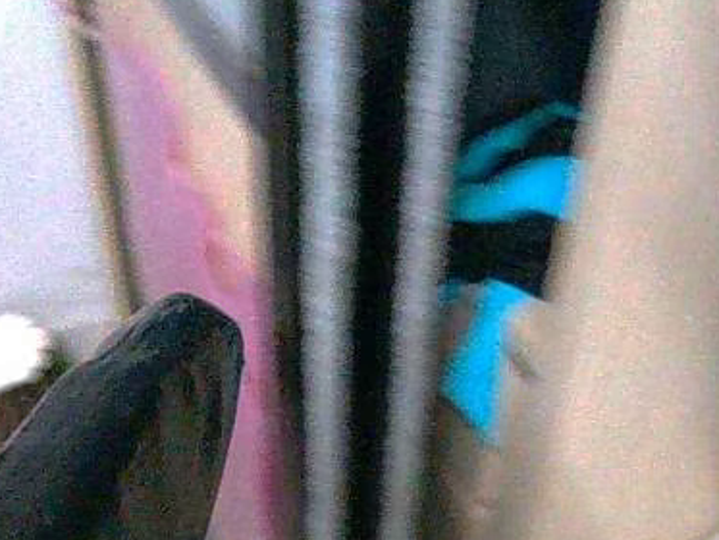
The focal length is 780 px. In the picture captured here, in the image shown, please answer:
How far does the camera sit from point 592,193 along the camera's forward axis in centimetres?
33.9

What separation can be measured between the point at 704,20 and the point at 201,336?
281mm

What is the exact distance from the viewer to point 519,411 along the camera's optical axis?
0.437 meters

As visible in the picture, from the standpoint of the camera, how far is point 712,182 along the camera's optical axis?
0.348m

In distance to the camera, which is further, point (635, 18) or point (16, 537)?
point (635, 18)

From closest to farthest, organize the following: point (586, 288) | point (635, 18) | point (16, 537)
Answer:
point (16, 537), point (635, 18), point (586, 288)

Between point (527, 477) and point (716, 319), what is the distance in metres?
0.138

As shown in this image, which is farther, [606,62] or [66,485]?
[606,62]

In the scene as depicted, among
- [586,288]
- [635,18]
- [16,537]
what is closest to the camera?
[16,537]

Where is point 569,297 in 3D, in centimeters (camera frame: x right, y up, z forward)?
(10.1, -1.4, 37.1)

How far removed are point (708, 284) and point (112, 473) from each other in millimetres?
380

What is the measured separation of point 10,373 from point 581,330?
3.044 ft

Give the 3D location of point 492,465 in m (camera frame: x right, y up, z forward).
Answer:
(0.081, -0.121, 0.472)

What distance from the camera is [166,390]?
75 millimetres

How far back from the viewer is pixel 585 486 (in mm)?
446

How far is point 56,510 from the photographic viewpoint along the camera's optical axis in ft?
0.199

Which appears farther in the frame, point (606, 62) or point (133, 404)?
point (606, 62)

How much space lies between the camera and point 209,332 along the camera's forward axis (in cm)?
8.9

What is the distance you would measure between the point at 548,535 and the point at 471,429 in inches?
3.09

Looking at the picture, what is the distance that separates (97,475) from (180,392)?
0.016 meters

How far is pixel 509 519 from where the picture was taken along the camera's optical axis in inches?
18.39

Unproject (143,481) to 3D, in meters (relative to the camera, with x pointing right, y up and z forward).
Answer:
(-0.019, -0.018, 0.069)

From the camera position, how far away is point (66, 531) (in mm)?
60
